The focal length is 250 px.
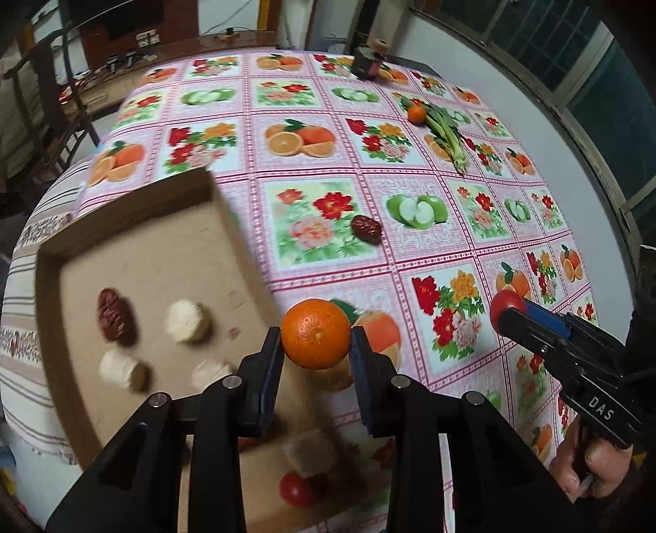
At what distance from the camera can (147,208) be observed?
0.647 ft

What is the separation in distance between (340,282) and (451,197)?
206mm

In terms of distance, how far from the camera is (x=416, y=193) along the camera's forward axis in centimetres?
28.6

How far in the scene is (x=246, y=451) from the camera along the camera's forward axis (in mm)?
154

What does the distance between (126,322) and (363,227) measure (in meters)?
0.232

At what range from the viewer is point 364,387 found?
0.082 m

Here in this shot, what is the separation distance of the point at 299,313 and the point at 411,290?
0.526 ft

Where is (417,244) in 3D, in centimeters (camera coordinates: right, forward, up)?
(11.0, 25.7, 2.7)

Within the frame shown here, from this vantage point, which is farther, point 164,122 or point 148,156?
point 164,122

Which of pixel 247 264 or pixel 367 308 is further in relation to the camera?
pixel 367 308

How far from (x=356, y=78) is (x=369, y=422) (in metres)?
0.533

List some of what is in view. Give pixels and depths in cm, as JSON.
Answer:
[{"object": "shallow brown cardboard box", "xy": [135, 230], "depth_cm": 20.0}, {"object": "pink fruit-print oilcloth table", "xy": [431, 246], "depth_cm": 25.9}, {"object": "round orange tangerine", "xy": [316, 339], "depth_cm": 10.5}]

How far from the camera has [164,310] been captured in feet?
0.596

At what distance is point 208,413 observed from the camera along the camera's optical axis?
61mm

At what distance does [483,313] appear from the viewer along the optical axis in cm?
24.2

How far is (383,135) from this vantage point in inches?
12.63

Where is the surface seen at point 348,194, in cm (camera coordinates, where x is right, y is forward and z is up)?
(3.5, 26.6, 8.1)

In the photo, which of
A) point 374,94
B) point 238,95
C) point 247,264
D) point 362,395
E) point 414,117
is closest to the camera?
point 362,395
